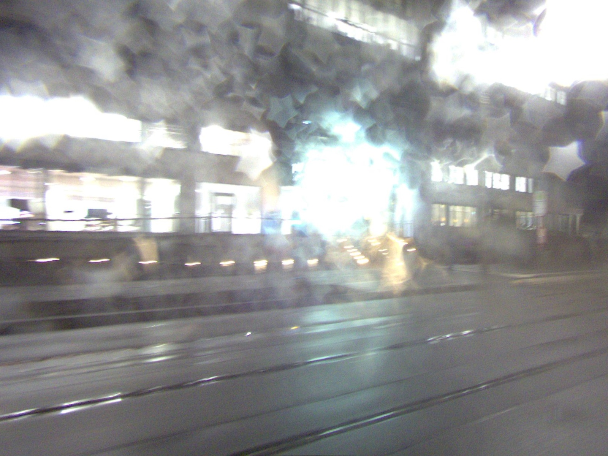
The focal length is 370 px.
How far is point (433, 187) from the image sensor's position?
1159 inches

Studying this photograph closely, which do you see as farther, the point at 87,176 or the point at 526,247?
the point at 526,247

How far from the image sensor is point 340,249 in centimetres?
1796

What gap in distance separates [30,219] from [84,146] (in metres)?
3.92

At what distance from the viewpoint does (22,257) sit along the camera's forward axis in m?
12.0

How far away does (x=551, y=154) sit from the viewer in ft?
124

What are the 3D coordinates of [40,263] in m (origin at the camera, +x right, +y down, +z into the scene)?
(-7.96, 1.02, 11.55)

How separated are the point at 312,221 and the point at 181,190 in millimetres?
7246

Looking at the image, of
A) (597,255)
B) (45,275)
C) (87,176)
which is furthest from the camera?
(597,255)

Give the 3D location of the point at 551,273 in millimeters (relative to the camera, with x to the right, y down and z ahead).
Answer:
(9923, 1735, 14656)

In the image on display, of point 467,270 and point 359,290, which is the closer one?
point 359,290

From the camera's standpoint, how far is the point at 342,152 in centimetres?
2518

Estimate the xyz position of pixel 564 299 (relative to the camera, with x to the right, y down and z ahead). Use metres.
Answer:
(6.43, 1.69, 9.02)

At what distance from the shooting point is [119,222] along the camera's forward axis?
1889 centimetres

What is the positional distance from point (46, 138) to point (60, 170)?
1.46m

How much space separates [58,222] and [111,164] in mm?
3504

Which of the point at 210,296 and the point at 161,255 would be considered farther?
the point at 161,255

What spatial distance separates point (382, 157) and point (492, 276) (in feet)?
46.9

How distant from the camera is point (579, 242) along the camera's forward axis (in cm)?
2527

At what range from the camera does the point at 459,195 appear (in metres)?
30.8

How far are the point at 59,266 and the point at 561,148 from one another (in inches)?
1767

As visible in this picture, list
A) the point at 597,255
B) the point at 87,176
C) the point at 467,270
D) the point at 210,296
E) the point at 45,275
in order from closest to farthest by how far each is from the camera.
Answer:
1. the point at 210,296
2. the point at 45,275
3. the point at 467,270
4. the point at 87,176
5. the point at 597,255

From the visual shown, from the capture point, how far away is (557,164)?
38.2 metres
